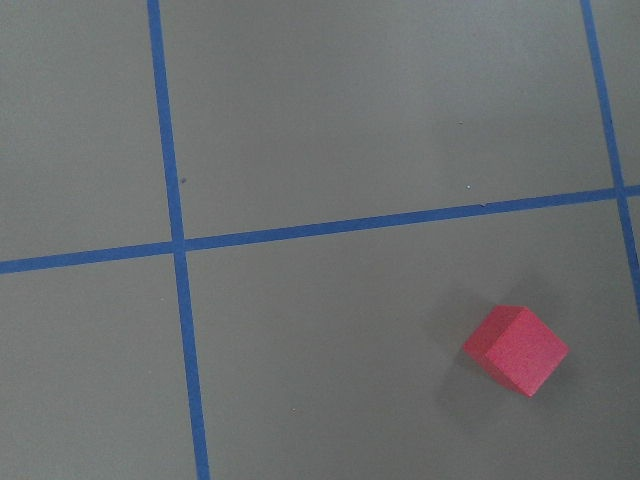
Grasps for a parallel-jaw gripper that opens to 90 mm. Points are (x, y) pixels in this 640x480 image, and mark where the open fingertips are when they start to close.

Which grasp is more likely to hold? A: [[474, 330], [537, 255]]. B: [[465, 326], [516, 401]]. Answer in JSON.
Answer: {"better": "B", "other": "finger_hits_object"}

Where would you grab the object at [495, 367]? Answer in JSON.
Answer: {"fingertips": [[493, 294], [511, 400]]}

